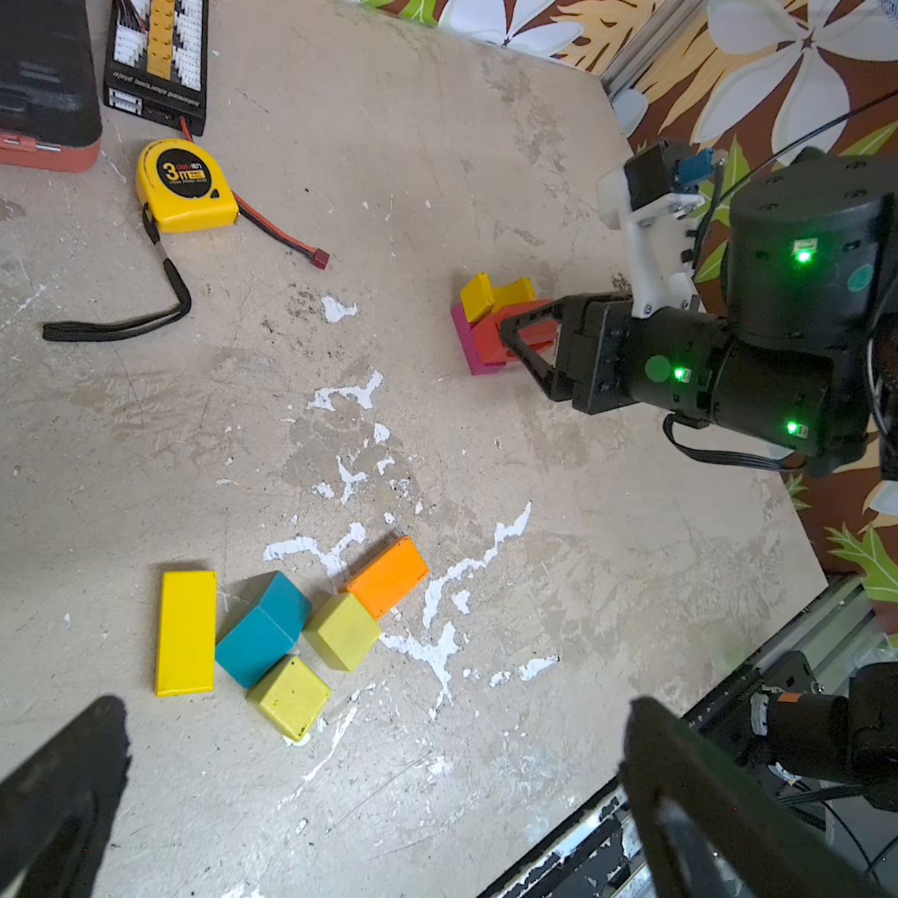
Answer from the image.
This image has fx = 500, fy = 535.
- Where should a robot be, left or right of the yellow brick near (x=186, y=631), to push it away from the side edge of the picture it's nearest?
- Left
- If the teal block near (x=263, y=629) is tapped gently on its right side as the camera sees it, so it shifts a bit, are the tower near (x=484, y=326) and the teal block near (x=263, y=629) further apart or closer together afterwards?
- Further apart
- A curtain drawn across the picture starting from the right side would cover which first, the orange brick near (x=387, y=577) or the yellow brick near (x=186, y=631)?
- The orange brick
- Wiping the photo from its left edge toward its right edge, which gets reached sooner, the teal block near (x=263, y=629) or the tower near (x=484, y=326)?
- The teal block
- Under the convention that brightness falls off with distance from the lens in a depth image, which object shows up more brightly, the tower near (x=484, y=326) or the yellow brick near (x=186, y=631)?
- The yellow brick
